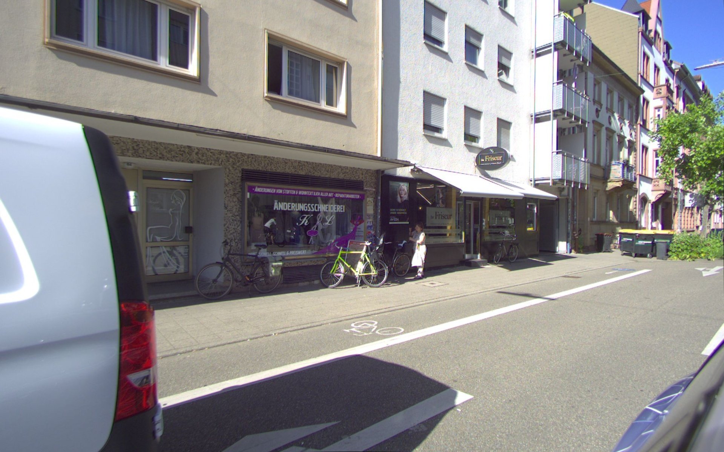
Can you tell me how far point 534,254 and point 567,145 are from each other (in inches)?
228

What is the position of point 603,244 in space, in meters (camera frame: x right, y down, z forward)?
(13.82, 1.24, 20.97)

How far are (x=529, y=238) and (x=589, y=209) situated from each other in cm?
746

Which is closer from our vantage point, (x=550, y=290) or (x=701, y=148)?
(x=550, y=290)

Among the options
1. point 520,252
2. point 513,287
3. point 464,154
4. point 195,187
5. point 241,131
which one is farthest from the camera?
point 520,252

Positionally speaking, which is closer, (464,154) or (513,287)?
(513,287)

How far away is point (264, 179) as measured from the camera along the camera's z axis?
326 inches

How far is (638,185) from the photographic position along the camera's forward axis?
2656 cm

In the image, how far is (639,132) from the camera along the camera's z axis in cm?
2723

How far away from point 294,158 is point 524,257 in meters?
11.6

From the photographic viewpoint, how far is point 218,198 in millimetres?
7857

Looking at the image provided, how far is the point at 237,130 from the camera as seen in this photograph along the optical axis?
787cm

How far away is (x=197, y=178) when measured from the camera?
8.50 metres

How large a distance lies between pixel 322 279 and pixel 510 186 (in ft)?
25.3

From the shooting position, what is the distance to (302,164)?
8.86 meters

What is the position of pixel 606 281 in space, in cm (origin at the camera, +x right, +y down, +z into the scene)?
(691, 160, 1037)

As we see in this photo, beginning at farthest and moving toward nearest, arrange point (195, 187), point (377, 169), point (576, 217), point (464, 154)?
1. point (576, 217)
2. point (464, 154)
3. point (377, 169)
4. point (195, 187)

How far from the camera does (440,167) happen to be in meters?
11.9

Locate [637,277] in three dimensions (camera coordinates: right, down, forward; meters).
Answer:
(8.35, 1.60, 11.15)

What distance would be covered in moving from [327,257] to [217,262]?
2899mm

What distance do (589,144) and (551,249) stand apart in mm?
6269

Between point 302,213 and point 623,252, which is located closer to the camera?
point 302,213

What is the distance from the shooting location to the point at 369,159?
8985mm
